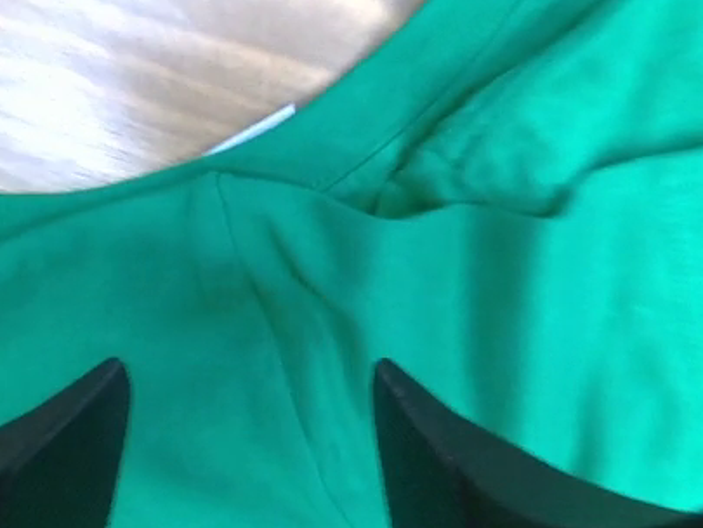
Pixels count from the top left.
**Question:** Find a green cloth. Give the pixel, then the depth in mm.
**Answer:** [495, 264], 201 mm

